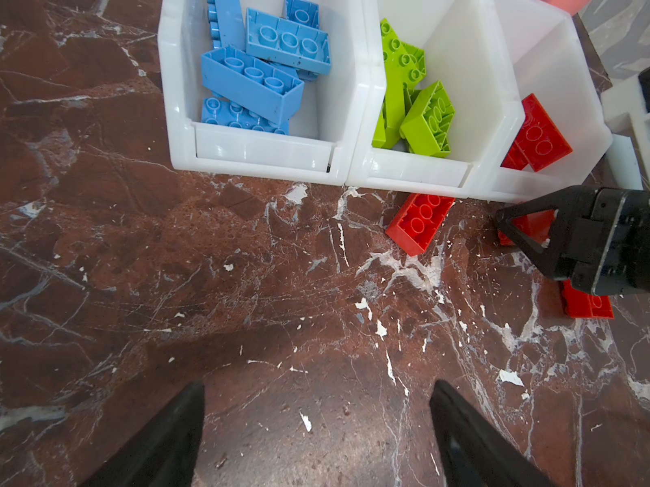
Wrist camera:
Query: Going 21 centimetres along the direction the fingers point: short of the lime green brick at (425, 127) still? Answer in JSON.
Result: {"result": false}
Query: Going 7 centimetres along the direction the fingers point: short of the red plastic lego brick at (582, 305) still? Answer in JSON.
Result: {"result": true}
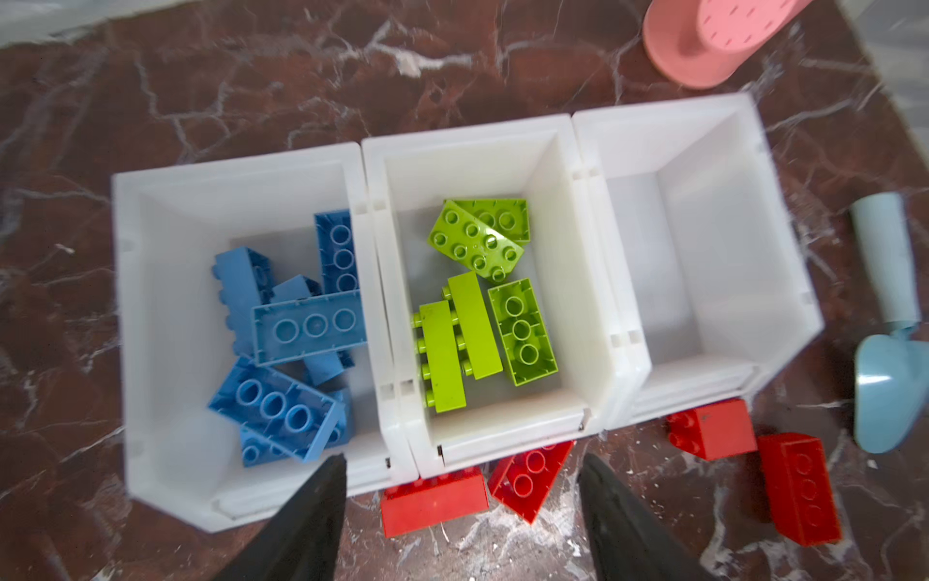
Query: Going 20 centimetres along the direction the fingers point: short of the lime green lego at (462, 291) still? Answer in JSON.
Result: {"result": false}
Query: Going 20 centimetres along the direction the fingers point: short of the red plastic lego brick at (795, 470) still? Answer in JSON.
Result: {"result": false}
